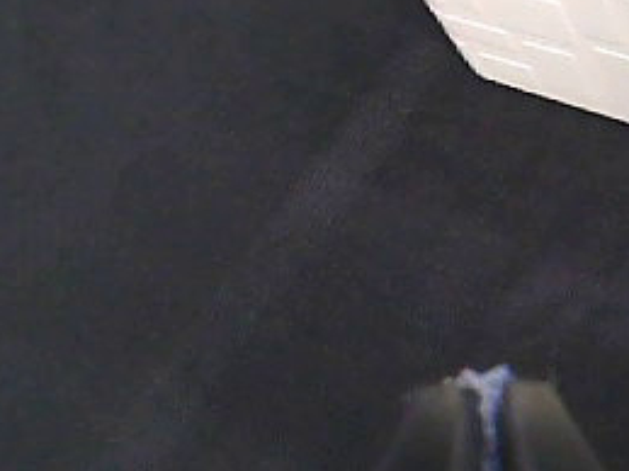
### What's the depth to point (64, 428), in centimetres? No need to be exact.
Roughly 73 centimetres

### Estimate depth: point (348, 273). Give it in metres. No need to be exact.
Roughly 0.69 metres

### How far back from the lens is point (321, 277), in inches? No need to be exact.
Roughly 27 inches

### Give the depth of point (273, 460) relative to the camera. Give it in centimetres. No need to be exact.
Roughly 65 centimetres

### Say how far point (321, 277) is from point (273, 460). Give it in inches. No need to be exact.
Roughly 4 inches

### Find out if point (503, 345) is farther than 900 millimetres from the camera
No

